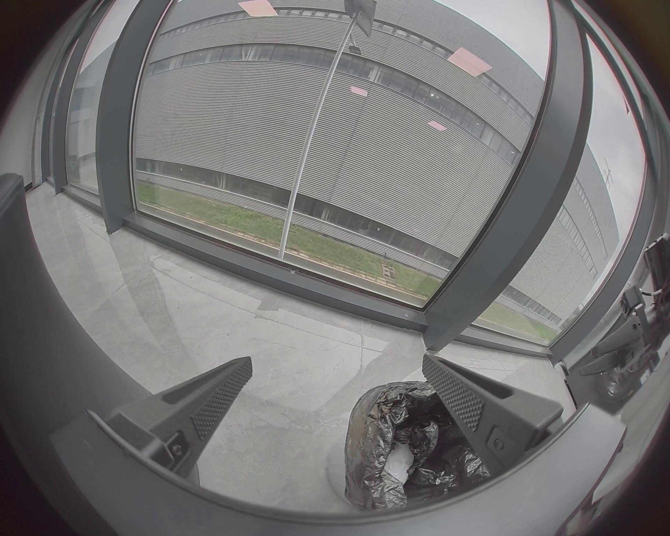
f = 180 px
Q: camera to the surface at (397, 275) distance pls
Measure in m. Tell me briefly.
A: 0.626 m or so.
Q: Let me know whether the surface at (201, 221) is farther from the camera than 0.25 m. Reply YES or NO.
A: YES
Q: For this image, determine the depth of the surface at (360, 360). Measure in m. Tell me briefly.
A: Looks like 0.491 m.
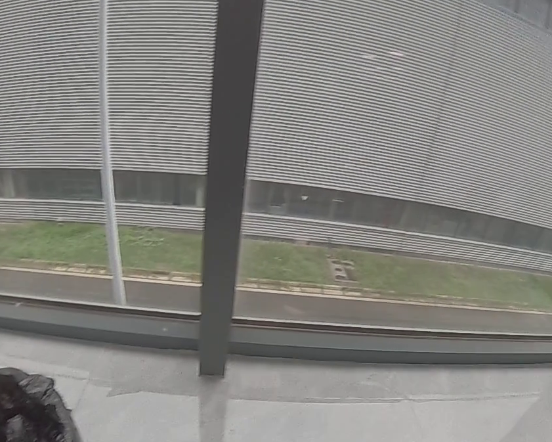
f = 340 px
Q: camera to the surface at (310, 98) distance pls
Measure in m. Tell me briefly.
A: 0.683 m or so.
Q: Let me know whether the surface at (179, 402) is farther from the camera than 0.29 m. Reply YES or NO.
A: YES
Q: For this image, determine the depth of the surface at (106, 37). Measure in m. Tell me briefly.
A: Looks like 0.602 m.
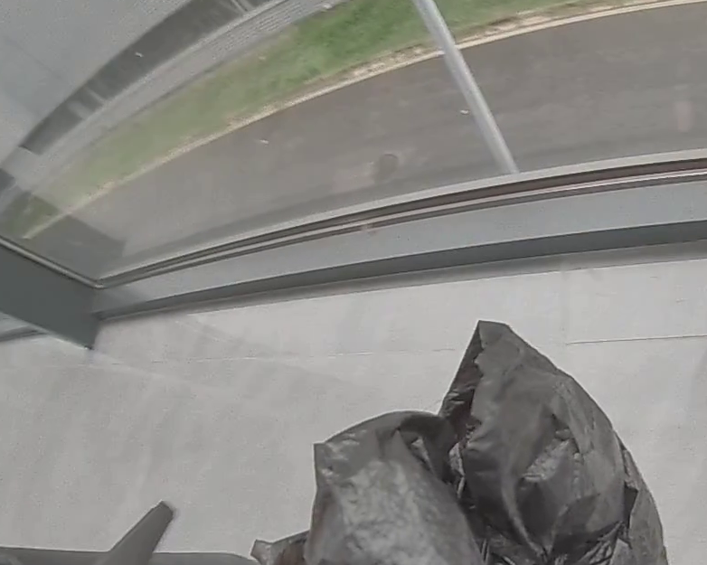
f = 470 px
Q: camera to the surface at (511, 129) distance pls
Measure in m. Tell me briefly.
A: 0.514 m or so.
Q: Let me know whether the surface at (122, 32) is farther from the camera than 0.21 m. Reply YES or NO.
A: YES
Q: For this image, determine the depth of the surface at (617, 97). Measure in m. Tell me briefly.
A: Looks like 0.428 m.
